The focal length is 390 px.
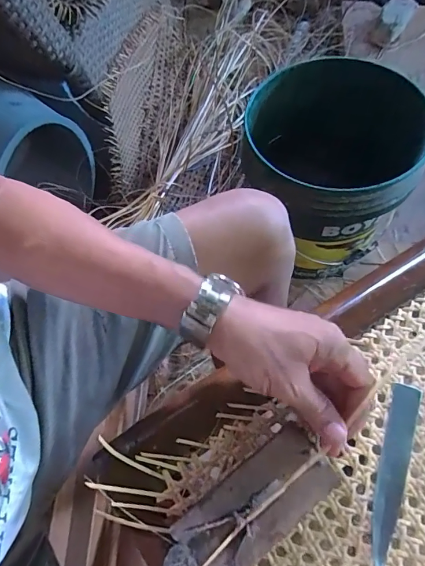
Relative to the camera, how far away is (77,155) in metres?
0.695

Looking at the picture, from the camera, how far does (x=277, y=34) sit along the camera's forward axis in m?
1.125

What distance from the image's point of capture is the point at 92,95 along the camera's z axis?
2.160ft

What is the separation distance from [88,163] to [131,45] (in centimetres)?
27.5

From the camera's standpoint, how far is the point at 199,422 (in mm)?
354

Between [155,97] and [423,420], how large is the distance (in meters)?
0.794

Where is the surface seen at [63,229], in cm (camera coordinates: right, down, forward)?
(-12.4, -4.4, 32.0)

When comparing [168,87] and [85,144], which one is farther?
[168,87]

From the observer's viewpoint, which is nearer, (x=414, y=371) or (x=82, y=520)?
(x=414, y=371)

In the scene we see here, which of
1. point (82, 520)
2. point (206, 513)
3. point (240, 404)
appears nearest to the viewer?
point (206, 513)

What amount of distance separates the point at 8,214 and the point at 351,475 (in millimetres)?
358

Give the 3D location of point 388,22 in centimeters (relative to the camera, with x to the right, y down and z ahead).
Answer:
(46.8, -69.7, 104.4)

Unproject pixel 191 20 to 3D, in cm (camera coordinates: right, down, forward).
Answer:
(-6.5, -78.9, 115.4)

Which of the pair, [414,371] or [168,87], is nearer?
[414,371]

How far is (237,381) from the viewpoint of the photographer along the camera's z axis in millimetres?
363

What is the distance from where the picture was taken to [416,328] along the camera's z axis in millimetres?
371

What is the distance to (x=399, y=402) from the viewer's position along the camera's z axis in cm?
35.1

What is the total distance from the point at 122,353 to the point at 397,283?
0.297 m

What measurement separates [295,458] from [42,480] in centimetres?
25.6

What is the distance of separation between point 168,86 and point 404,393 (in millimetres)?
814

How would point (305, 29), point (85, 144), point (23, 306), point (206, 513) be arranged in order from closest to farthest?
point (206, 513)
point (23, 306)
point (85, 144)
point (305, 29)

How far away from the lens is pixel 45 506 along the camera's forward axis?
0.409 m

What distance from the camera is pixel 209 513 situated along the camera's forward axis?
309mm
